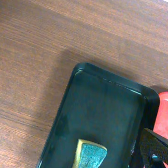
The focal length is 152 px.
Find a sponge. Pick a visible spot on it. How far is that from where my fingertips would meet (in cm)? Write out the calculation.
Where the fingertips would meet: pixel (64, 137), depth: about 9.5 cm
Sponge: pixel (91, 156), depth: about 28.1 cm
Ahead = object depth - fingertip depth = 28.1 - 9.5 = 18.6 cm
Right of the fingertips: about 4.9 cm
Down from the fingertips: about 10.1 cm
Total distance = sqrt(ahead^2 + right^2 + down^2) = sqrt(18.6^2 + 4.9^2 + 10.1^2) = 21.7 cm
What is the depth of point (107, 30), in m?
0.369
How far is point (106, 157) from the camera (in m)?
0.311
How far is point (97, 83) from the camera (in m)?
0.337
